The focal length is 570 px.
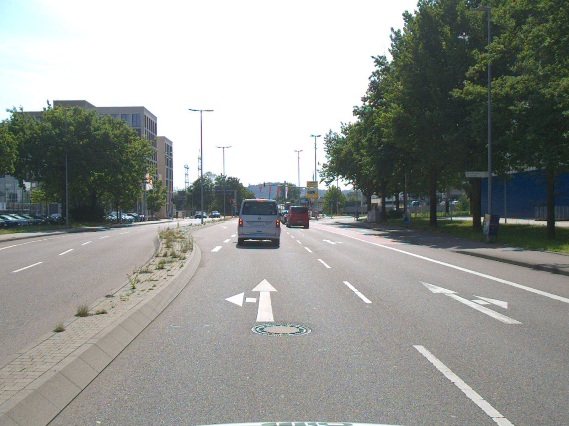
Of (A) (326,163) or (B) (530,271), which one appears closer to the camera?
(B) (530,271)

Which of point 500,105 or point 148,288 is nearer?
point 148,288

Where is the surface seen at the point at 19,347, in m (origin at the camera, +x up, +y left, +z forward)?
(-1.43, 2.96, 6.39)

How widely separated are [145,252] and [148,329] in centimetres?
1387

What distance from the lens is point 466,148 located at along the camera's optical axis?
112 ft

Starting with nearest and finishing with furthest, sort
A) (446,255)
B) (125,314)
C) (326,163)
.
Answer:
(125,314), (446,255), (326,163)

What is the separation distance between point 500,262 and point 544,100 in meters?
12.6

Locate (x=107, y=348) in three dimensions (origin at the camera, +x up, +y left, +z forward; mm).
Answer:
(-1327, 1813, 5860)

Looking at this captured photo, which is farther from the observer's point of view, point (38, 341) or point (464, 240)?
point (464, 240)

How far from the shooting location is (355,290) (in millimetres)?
10987

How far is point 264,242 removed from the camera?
87.5 feet

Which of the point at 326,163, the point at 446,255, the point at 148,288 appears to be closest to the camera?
the point at 148,288

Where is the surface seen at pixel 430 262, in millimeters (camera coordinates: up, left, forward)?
(-1425, -4370, 17233)

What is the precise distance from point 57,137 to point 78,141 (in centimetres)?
240

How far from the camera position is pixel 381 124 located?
3922 cm

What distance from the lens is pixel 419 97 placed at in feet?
116

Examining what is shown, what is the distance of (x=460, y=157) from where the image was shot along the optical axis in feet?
110

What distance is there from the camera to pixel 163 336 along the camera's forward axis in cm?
687

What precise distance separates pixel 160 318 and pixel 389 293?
4676mm

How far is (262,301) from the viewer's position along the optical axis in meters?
9.69

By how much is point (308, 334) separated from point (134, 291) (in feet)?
11.6

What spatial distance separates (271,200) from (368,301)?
14.6m

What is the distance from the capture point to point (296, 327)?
7.61 metres
